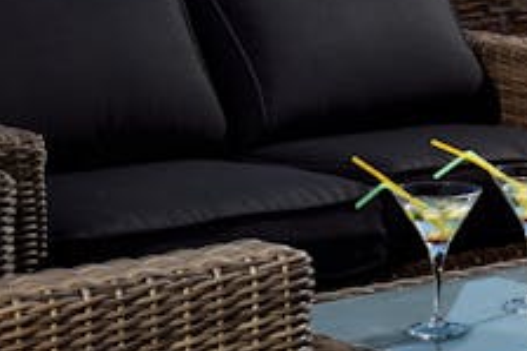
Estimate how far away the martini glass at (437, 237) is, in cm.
247.3
